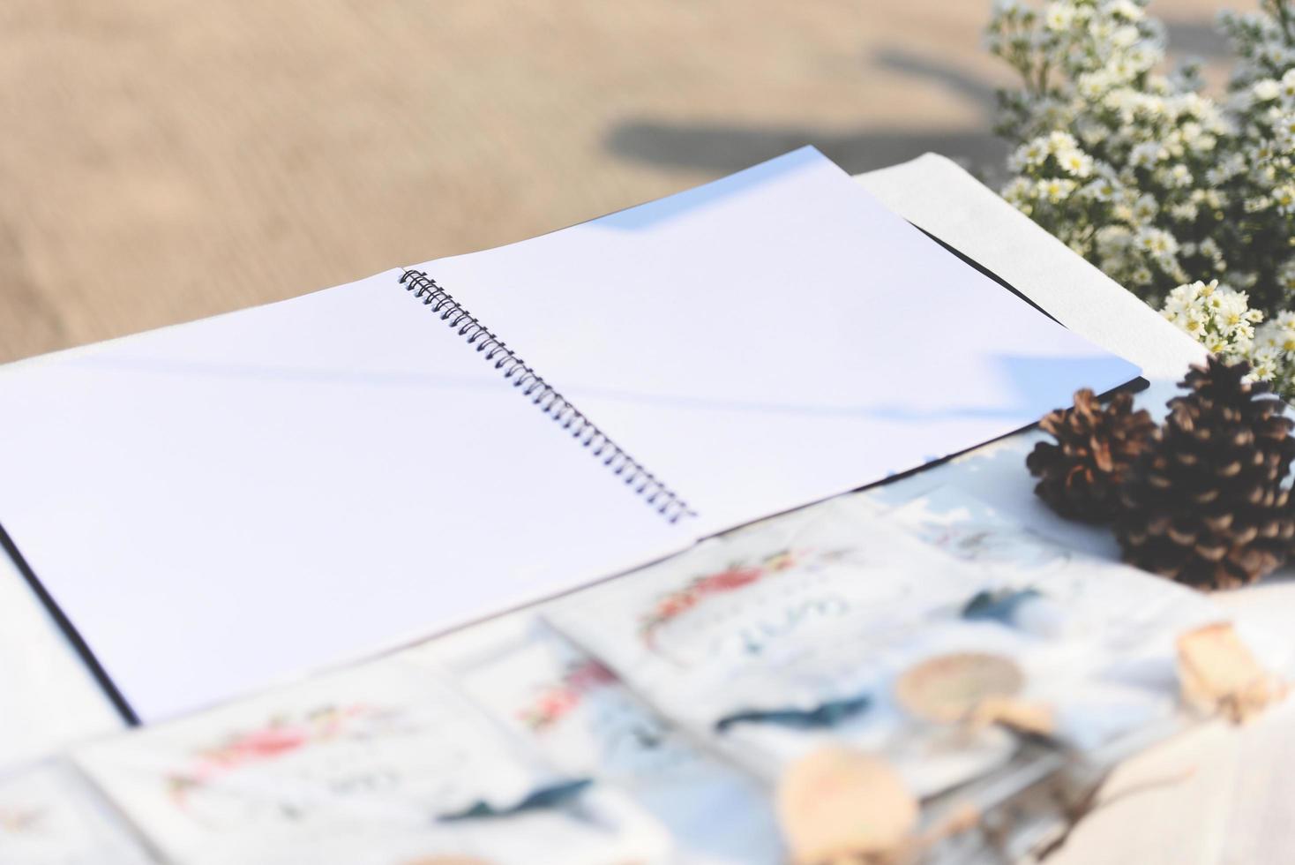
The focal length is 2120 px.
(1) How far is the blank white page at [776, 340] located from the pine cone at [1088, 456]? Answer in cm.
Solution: 14.6
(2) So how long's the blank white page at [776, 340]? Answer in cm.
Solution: 29.7
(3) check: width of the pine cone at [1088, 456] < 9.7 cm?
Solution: Yes
